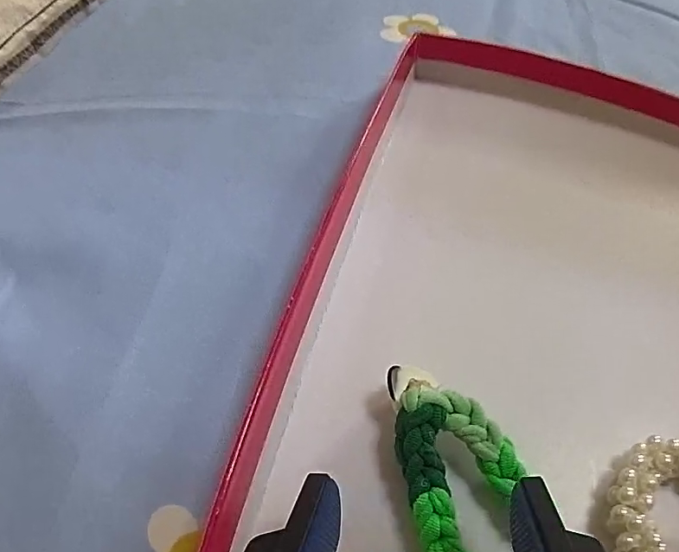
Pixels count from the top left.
### How far away does the bed at pixel (104,202) sit from the point where this was shot? (in m) Format: JSON
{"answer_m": 0.229}

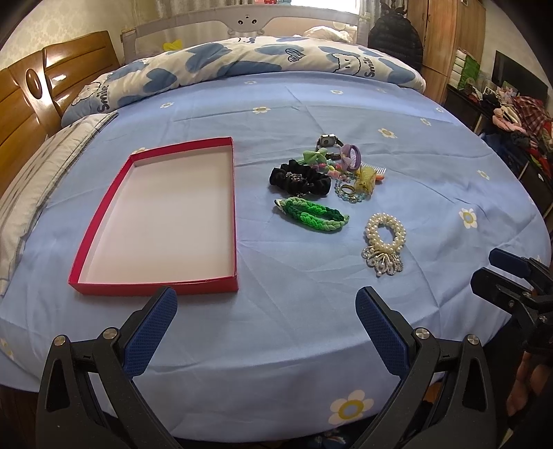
### How far away does point (174,236) sit from the point where this was shot? (in m) Format: JSON
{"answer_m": 0.245}

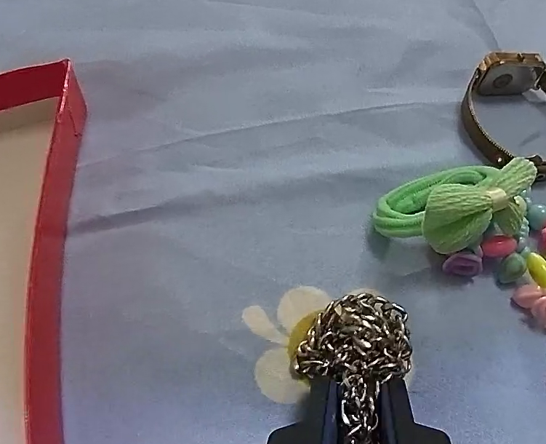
### How far away does point (400,239) sit from the point where this was shot? (in m) Format: JSON
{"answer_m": 0.142}

